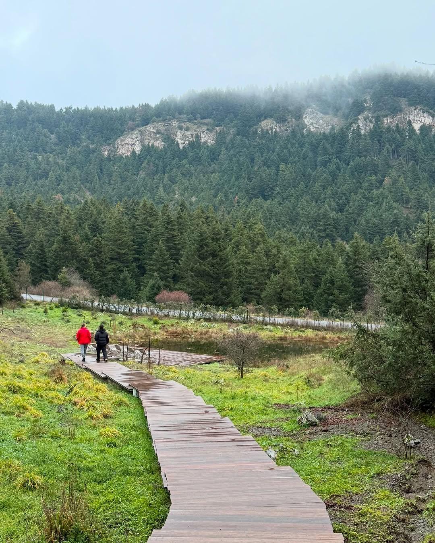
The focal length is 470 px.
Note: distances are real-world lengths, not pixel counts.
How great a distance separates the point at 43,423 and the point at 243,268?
5097cm

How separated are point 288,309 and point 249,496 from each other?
4521 cm

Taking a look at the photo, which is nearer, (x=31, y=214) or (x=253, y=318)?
(x=253, y=318)

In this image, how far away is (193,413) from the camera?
10867mm

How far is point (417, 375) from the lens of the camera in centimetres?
1029

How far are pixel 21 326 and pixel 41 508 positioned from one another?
999 inches

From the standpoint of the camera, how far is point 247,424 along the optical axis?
37.9 feet

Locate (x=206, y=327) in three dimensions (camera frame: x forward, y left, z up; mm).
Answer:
(42125, 1018, -4967)

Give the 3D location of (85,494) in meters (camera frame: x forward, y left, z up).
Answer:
(6.75, 1.87, -3.18)

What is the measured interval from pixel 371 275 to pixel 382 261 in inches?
26.9

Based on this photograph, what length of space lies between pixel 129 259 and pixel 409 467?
6082 cm

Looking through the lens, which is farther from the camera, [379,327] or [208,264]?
[208,264]

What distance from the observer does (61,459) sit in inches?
320

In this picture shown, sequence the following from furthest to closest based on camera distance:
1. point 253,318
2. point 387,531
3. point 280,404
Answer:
point 253,318 > point 280,404 > point 387,531

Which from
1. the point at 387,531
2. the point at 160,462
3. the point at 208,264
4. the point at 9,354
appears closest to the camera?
the point at 387,531

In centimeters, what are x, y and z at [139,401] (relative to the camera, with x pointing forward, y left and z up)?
(1329, 219, -365)

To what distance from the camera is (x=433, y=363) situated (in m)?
9.67

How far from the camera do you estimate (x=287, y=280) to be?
2157 inches

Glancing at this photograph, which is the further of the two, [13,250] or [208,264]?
[13,250]

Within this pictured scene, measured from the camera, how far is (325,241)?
76.4 m

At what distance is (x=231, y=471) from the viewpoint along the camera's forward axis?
7094mm

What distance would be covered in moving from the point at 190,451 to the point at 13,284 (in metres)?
39.7

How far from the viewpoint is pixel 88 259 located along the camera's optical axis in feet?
205
